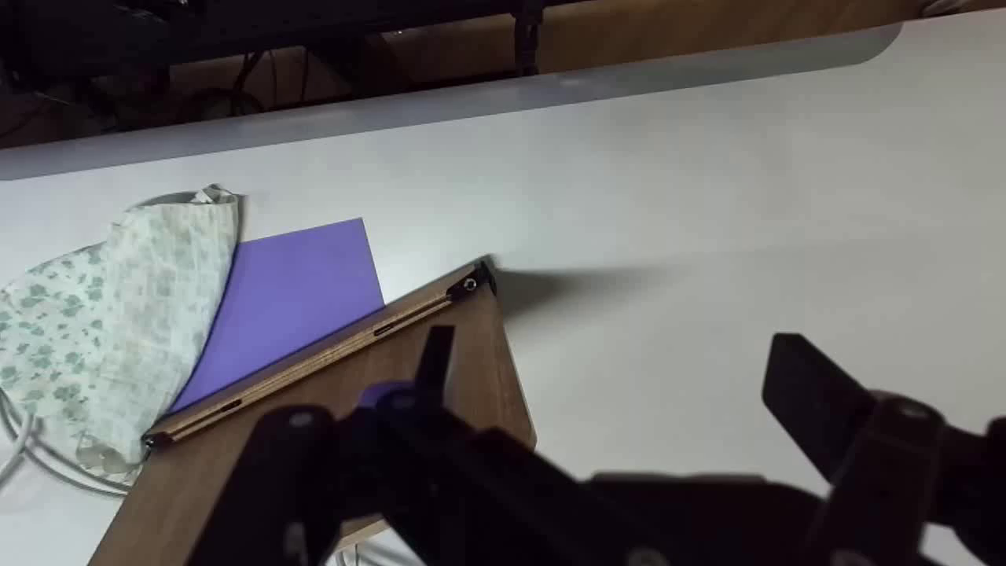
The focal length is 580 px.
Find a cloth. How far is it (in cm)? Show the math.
Pixel: (110, 309)
Opposite edges: (40, 265), (199, 354)
Size in the image = sqrt((199 - 40)^2 + (354 - 265)^2) = 182 px
Physical size ≈ 18.6 cm
Distance = focal length * physical size / size in the image = 580 * 18.6 / 182 = 59.3 cm
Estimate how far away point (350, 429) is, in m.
0.115
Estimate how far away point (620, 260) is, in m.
0.606
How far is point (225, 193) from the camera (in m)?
0.597
